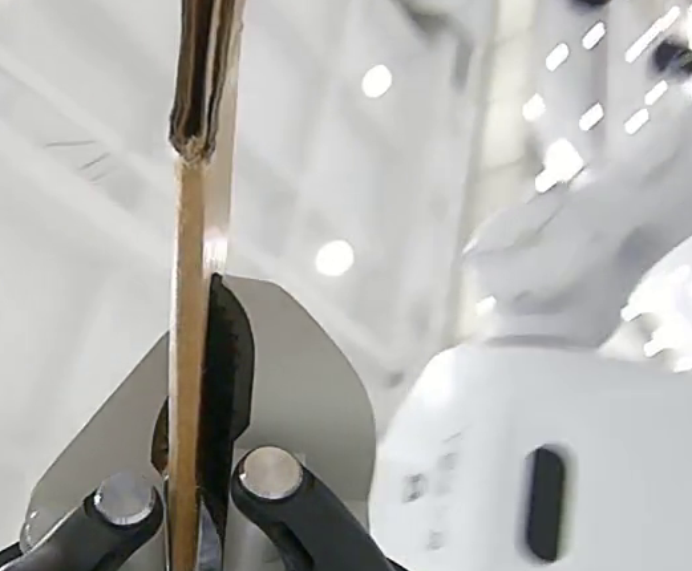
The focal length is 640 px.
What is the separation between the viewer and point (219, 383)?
0.358 ft

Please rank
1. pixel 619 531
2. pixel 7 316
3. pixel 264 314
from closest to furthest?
pixel 264 314 < pixel 619 531 < pixel 7 316

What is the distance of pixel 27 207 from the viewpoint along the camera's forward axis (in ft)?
10.512

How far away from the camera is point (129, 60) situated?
3554mm

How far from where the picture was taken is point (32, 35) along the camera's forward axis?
320.8 centimetres

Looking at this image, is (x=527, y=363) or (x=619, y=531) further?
(x=527, y=363)

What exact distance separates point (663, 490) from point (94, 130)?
3.528 m

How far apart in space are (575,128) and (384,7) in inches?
65.68

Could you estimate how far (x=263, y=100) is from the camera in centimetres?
405.4

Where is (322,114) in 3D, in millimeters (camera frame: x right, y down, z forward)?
(-224, -1097, 4308)

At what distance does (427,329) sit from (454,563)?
4.488 meters

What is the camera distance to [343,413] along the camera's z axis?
0.105 m

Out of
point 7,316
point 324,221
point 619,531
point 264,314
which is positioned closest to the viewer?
point 264,314

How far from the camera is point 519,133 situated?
488.3 cm

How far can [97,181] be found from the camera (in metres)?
3.439

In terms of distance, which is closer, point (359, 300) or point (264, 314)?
point (264, 314)

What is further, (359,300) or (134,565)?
(359,300)

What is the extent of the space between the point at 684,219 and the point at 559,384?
212 millimetres

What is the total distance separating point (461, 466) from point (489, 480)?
0.064 ft

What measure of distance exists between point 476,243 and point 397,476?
25.0 centimetres

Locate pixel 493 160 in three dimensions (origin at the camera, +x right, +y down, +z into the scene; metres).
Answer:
(1.012, -0.891, 5.005)

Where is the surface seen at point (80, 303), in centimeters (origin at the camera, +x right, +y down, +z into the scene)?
(-154.8, 12.4, 341.1)

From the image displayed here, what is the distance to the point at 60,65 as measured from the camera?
3.295m
